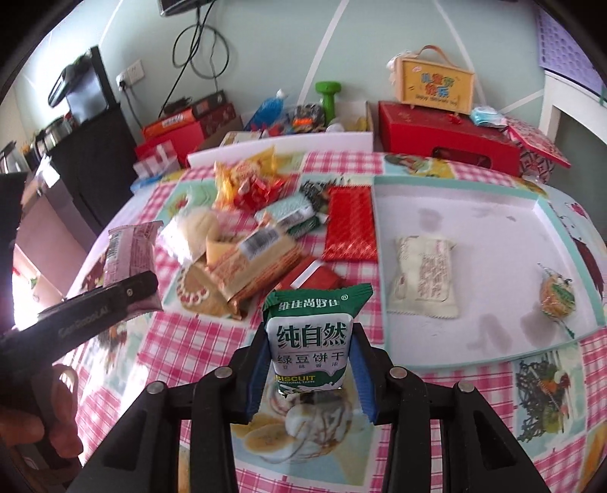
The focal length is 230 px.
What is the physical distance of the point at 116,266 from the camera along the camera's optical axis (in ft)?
0.470

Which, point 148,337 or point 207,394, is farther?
point 148,337

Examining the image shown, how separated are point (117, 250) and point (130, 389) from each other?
0.151 metres

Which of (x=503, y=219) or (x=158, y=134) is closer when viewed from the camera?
(x=503, y=219)

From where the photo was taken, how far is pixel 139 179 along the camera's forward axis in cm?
53.1

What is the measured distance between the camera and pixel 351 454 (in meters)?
0.127

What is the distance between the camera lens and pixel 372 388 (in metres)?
0.070

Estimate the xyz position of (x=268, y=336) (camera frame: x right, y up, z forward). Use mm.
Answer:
(-18, -33, 107)

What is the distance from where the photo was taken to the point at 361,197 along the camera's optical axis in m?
0.282

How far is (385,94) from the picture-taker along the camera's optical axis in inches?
20.17

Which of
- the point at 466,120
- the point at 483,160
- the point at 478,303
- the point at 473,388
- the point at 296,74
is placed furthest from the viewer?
the point at 296,74

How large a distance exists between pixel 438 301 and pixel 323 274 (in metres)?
0.105

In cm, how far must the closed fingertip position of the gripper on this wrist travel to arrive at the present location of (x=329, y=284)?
7.0

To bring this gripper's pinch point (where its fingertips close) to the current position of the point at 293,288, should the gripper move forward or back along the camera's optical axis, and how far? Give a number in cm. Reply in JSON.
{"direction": "forward", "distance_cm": 7.1}

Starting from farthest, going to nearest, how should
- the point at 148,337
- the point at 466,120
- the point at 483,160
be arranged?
the point at 466,120
the point at 483,160
the point at 148,337

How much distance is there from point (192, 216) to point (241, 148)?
0.776ft

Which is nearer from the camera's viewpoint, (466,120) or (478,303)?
(478,303)

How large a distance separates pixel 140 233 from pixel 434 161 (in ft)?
1.388

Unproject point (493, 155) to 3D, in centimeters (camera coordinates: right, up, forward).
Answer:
(40.9, 24.7, 34.6)

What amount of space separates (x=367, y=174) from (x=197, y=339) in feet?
1.026

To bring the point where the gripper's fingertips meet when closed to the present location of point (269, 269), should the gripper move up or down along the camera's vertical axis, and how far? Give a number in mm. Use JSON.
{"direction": "up", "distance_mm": 34}

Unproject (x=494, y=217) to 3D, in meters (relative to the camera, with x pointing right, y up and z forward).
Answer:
(0.255, 0.068, 0.238)

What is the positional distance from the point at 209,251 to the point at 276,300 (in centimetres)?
13.8

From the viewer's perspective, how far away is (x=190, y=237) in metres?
0.243

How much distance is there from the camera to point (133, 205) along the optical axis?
1.397 ft

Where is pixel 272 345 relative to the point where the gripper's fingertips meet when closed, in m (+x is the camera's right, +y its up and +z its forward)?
(-0.018, -0.002, -0.020)

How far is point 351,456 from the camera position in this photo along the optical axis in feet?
0.414
